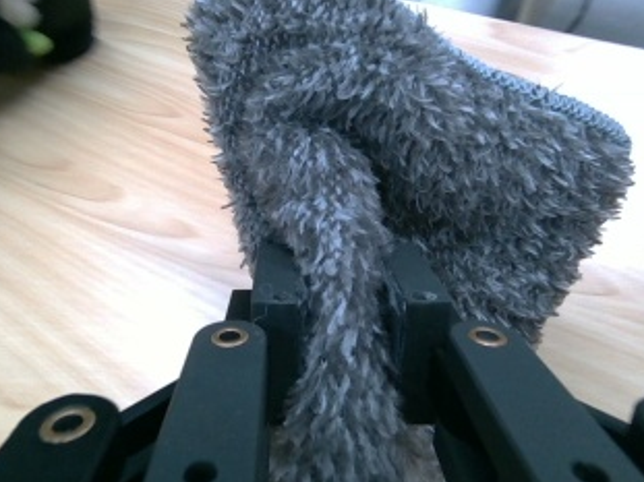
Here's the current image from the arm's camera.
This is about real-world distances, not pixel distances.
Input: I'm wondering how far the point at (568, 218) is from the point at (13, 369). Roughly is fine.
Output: 19 cm
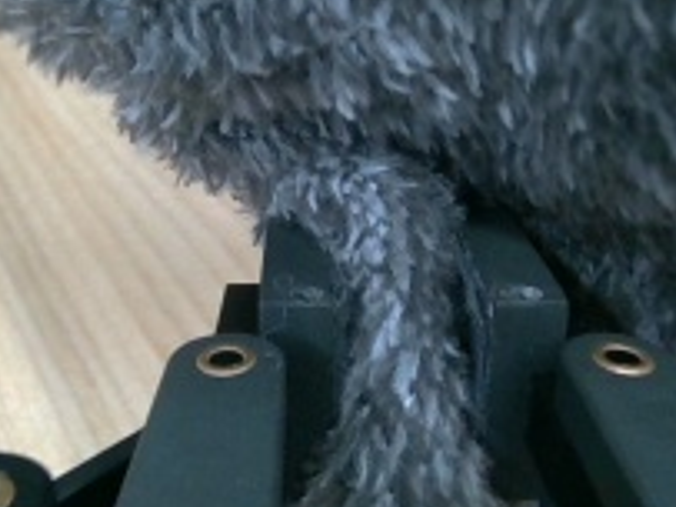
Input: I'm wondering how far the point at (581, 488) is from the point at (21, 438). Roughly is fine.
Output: 12 cm
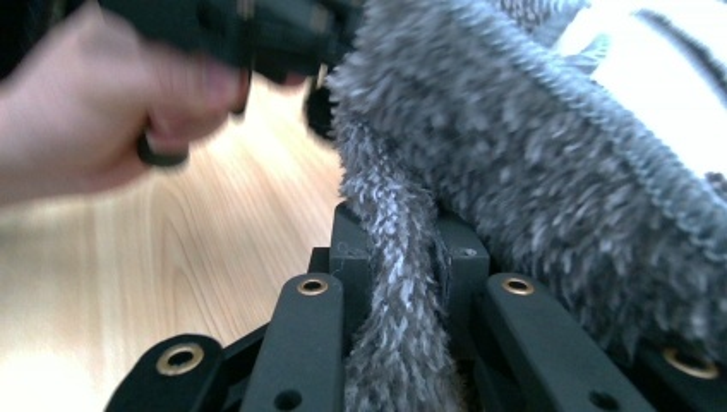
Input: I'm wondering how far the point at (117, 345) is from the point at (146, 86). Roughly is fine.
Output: 15 cm
